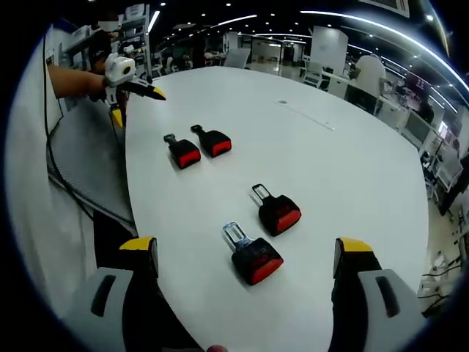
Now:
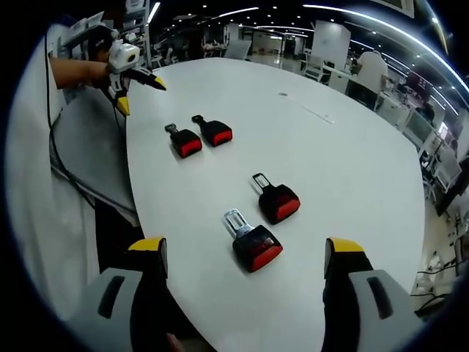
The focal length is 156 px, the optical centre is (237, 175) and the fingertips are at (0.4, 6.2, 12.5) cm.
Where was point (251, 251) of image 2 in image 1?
[251, 264]
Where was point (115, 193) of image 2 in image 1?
[113, 204]
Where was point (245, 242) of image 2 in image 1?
[245, 255]
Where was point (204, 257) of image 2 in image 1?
[204, 269]
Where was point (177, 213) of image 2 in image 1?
[176, 225]
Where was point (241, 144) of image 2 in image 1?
[240, 154]
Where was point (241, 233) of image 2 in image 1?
[240, 246]
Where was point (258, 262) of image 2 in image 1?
[258, 275]
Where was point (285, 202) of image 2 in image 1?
[285, 214]
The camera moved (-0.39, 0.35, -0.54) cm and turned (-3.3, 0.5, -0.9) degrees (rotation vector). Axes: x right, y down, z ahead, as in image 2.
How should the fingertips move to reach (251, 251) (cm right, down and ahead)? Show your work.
In image 1: (251, 264)
Lens distortion: too large to triangulate
Estimated depth: about 17.1 cm
Right of the camera: about 1.7 cm
Down from the camera: about 9.1 cm
From the fingertips = (right, down, depth) - fingertips = (1.7, 9.1, 17.1) - (0.4, 6.2, 12.5) = (1.3, 2.9, 4.6) cm
Between the fingers? no
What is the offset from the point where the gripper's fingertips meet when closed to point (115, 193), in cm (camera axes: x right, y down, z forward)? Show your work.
In image 1: (113, 204)
Lens distortion: too large to triangulate
Estimated depth: about 21.5 cm
Right of the camera: about -22.1 cm
Down from the camera: about 3.3 cm
From the fingertips = (right, down, depth) - fingertips = (-22.1, 3.3, 21.5) - (0.4, 6.2, 12.5) = (-22.5, -2.9, 9.0) cm
Between the fingers? no
